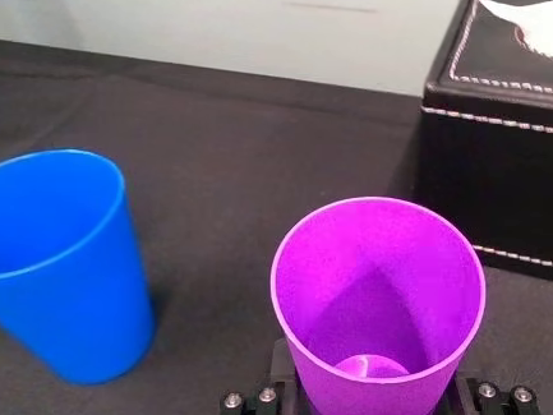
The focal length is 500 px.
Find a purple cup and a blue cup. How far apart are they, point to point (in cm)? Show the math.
Purple cup: pixel (379, 287), depth ~ 17.8 cm
Blue cup: pixel (33, 236), depth ~ 20.5 cm
Difference in the image plane ~ 14.1 cm
Depth difference = 20.5 - 17.8 = 2.7 cm
Total distance = sqrt(difference in the image plane**2 + depth difference**2) = sqrt(14.1**2 + 2.7**2) = 14.4 cm
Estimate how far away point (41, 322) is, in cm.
16.7
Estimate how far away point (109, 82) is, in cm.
39.6
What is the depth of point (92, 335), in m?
0.184
